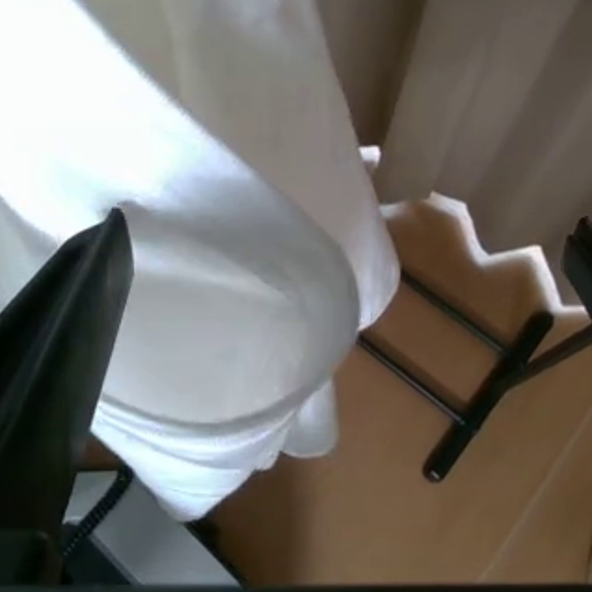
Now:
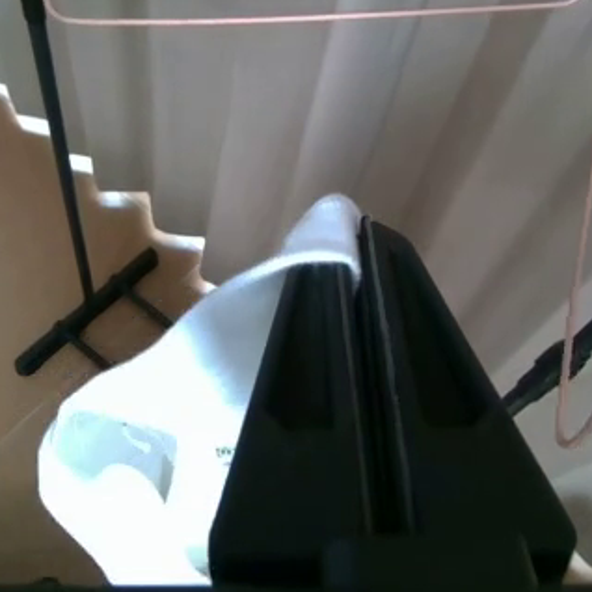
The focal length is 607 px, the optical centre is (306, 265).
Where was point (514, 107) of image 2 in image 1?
out of view
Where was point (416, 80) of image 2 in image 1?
out of view
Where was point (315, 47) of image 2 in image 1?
out of view
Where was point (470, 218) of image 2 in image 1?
out of view
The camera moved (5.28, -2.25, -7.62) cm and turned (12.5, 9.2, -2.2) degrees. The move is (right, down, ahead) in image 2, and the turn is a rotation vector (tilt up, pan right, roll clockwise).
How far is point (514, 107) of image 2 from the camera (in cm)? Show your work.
Same point in image 1: out of view, so can't triangulate
Estimated depth ≈ 67.3 cm
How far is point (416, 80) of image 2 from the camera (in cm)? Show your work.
Same point in image 1: out of view, so can't triangulate
Estimated depth ≈ 79.0 cm
